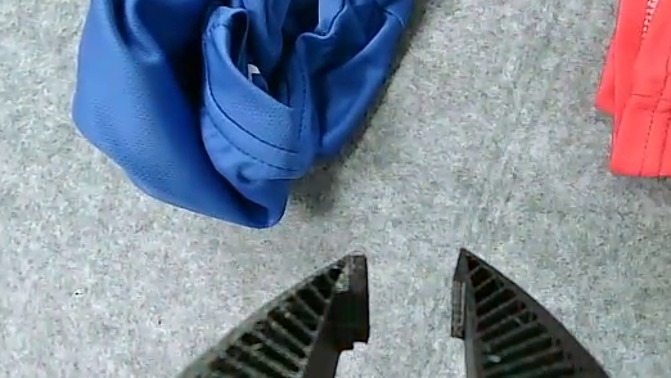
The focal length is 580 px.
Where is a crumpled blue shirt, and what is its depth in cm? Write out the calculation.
Pixel: (248, 41)
Endpoints: (90, 2), (394, 62)
Apparent size = √((394 - 90)² + (62 - 2)²) = 310 px
Actual size ≈ 12.4 cm
Distance = focal length · actual size / apparent size = 580 · 12.4 / 310 = 23.2 cm
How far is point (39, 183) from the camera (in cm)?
34.6
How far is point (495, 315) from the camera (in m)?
0.11
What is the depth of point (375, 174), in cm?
27.2
